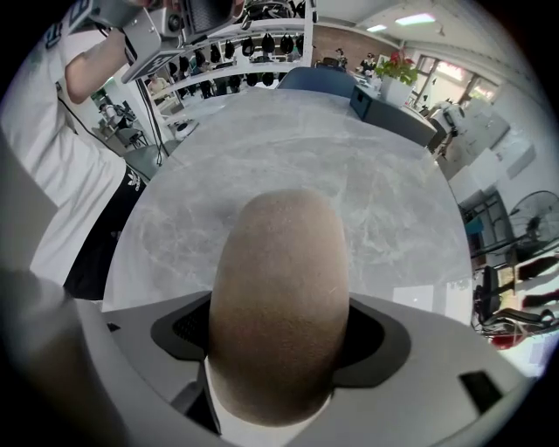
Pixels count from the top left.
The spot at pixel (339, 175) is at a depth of 0.181 metres.
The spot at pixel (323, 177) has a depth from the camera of 0.180 metres.
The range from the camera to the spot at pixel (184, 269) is 0.139 metres.
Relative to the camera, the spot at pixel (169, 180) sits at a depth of 0.195 metres.
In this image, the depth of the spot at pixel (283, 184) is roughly 0.177 metres.
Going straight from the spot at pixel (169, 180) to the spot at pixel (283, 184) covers 0.207 metres.
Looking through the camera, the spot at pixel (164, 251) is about 0.148 metres away.
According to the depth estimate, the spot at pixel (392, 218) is 0.153 metres from the camera.
